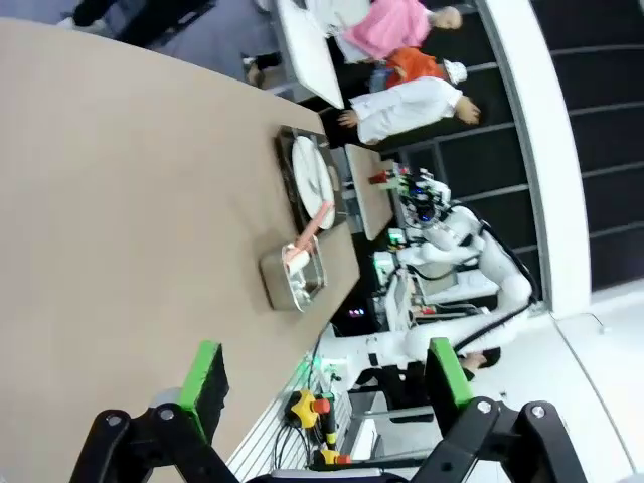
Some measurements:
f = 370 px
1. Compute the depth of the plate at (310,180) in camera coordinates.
95.1 centimeters.
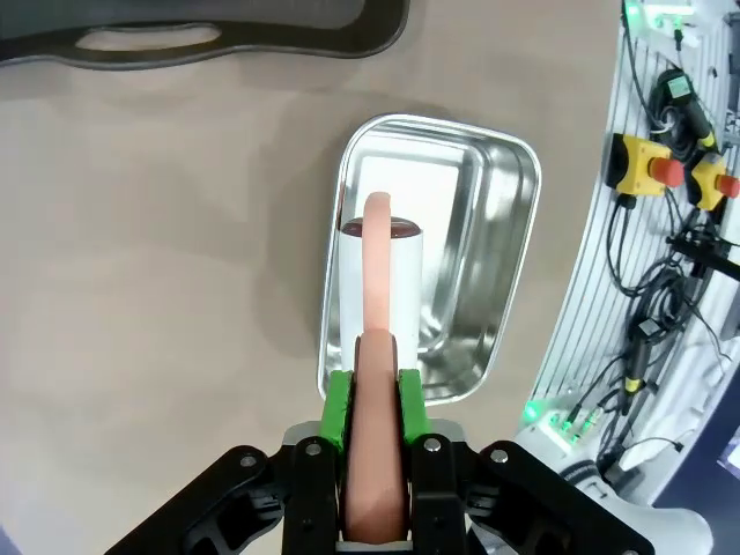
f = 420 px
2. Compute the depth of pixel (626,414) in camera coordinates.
74.2 centimeters.
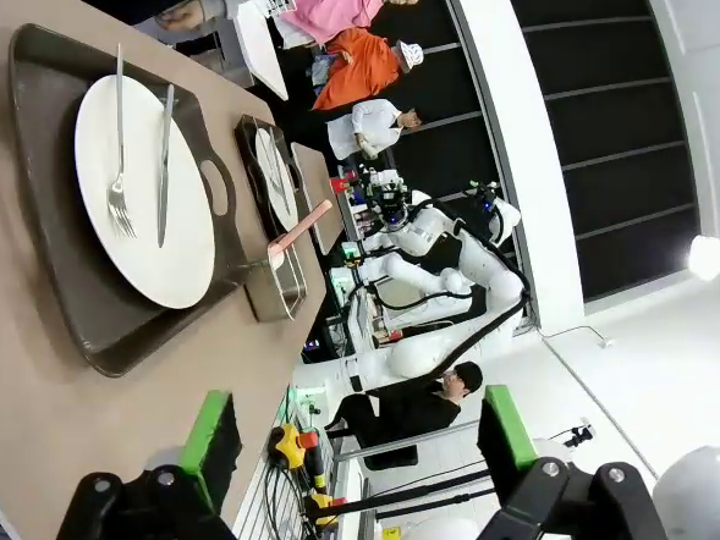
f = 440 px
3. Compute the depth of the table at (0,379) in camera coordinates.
20.1 centimeters.
